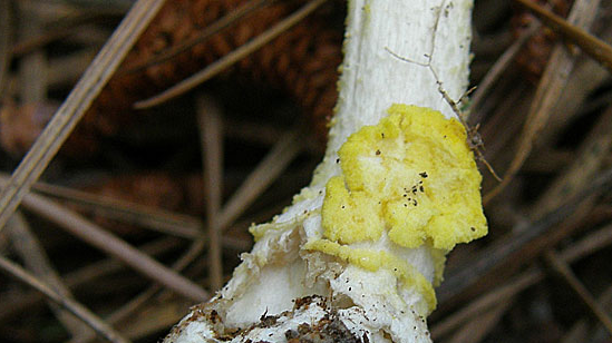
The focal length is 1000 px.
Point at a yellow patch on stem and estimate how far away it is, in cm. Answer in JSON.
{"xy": [406, 183], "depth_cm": 11.2}
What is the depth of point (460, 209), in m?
0.112
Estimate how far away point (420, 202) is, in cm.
11.2
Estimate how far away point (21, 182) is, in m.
0.125
